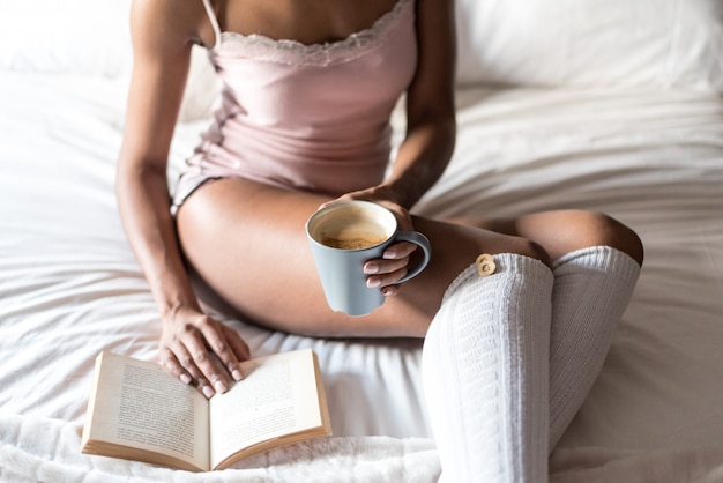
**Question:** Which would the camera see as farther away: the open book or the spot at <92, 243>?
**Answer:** the spot at <92, 243>

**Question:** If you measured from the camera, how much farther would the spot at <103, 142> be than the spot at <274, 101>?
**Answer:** 0.34 metres

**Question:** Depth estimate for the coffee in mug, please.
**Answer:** 1.25 metres

